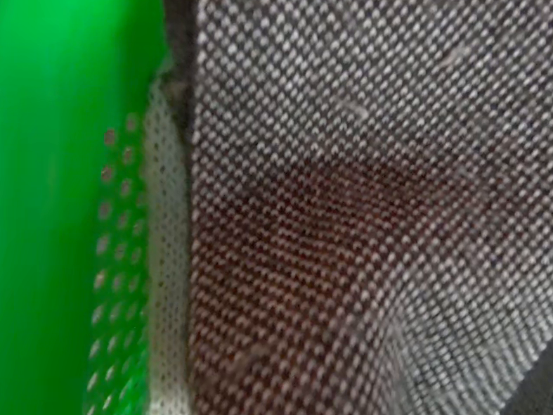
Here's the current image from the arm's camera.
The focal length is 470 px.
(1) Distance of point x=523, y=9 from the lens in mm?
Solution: I'd estimate 78 millimetres.
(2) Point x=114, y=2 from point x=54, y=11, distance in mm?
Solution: I get 10 millimetres.
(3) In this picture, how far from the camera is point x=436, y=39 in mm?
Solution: Its depth is about 79 millimetres.
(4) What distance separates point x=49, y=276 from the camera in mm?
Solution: Looks like 94 millimetres.
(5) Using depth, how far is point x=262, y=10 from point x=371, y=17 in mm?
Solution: Around 18 millimetres, point to point.
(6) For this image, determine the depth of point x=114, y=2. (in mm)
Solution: Close to 87 millimetres.
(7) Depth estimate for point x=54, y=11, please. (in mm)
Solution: 84 millimetres or so.
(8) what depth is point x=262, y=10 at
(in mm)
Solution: About 76 millimetres from the camera.
